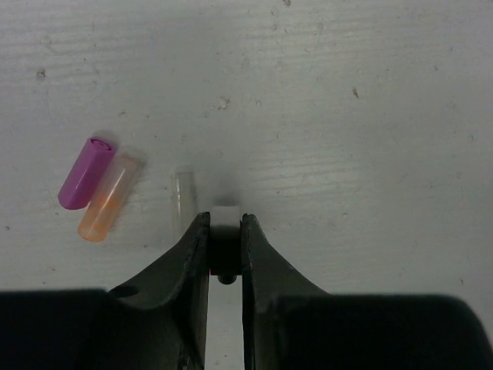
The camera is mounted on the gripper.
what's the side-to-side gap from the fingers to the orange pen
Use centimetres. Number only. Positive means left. 5.3
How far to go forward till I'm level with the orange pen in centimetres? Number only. 1.1
